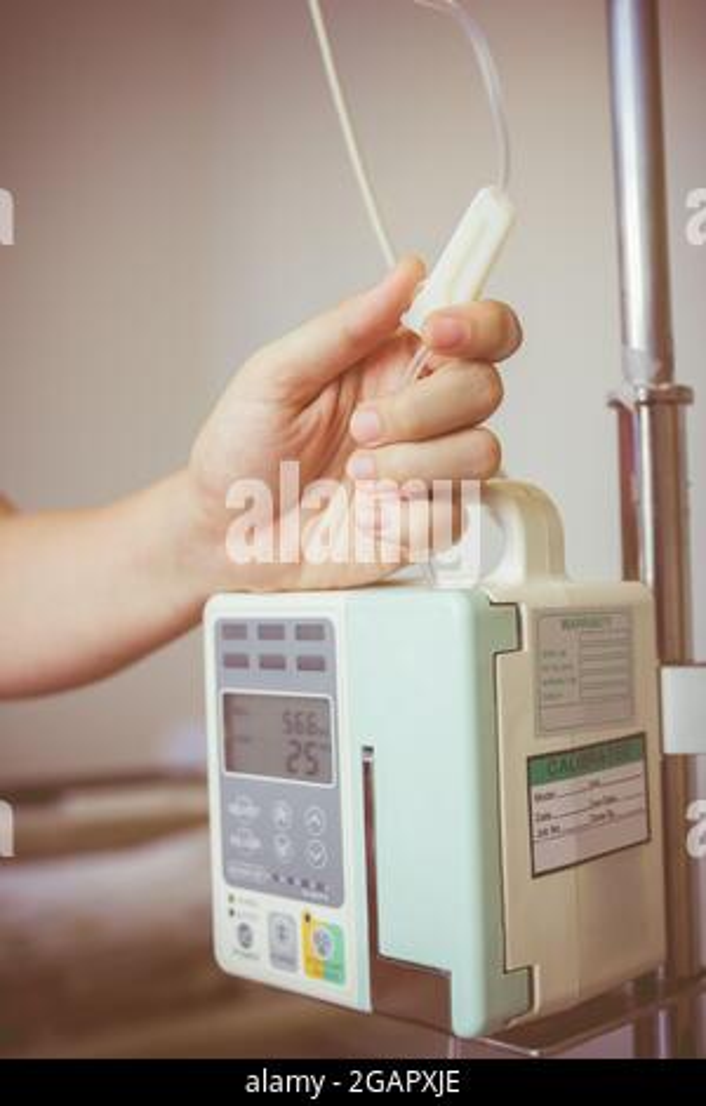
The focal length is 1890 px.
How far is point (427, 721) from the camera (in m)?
0.695
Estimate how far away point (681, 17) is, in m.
0.881
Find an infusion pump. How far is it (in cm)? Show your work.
Pixel: (441, 787)
Edge pixels: (318, 994), (558, 518)
Size in pixels = sqrt((558 - 318)^2 + (994 - 518)^2) = 533 px
True size ≈ 20.3 cm
Depth = focal length * true size / size in pixels = 1890 * 20.3 / 533 = 72.0 cm
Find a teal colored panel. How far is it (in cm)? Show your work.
Pixel: (436, 787)
Edge pixels: (413, 589), (464, 1031)
Size in pixels = sqrt((464 - 413)^2 + (1031 - 589)^2) = 445 px
True size ≈ 16.3 cm
Depth = focal length * true size / size in pixels = 1890 * 16.3 / 445 = 69.2 cm
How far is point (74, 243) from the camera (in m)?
1.001
